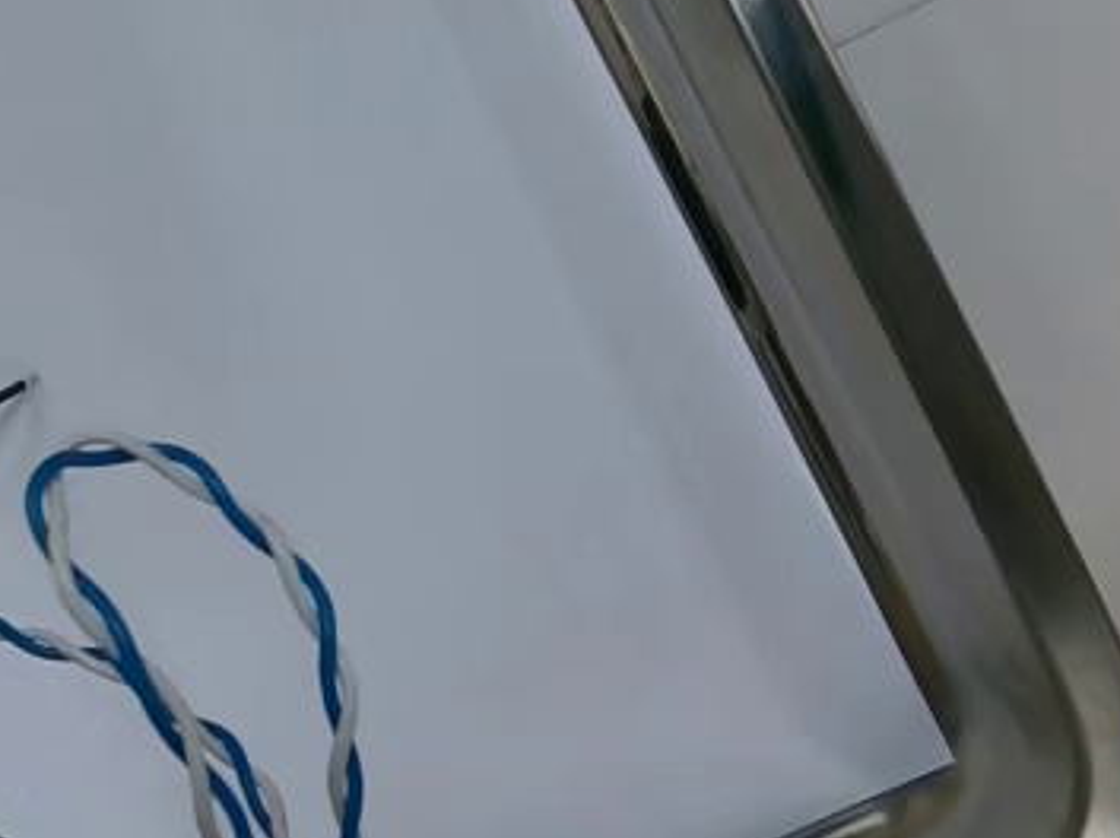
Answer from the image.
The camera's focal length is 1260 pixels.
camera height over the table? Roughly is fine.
229 mm
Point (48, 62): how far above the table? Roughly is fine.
0 mm
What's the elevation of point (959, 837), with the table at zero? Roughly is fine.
17 mm
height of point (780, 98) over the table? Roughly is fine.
30 mm
